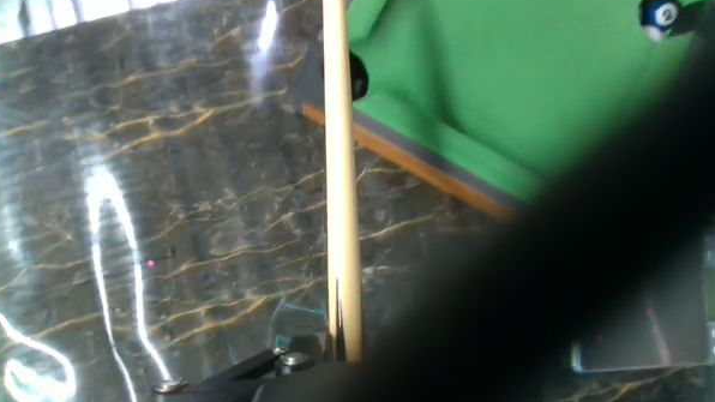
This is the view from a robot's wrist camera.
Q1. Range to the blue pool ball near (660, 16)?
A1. Estimated at 39.7 centimeters.

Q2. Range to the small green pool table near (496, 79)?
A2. Estimated at 37.0 centimeters.

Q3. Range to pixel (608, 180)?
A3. Estimated at 37.6 centimeters.

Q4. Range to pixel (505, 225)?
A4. Estimated at 42.3 centimeters.

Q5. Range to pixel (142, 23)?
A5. Estimated at 40.8 centimeters.

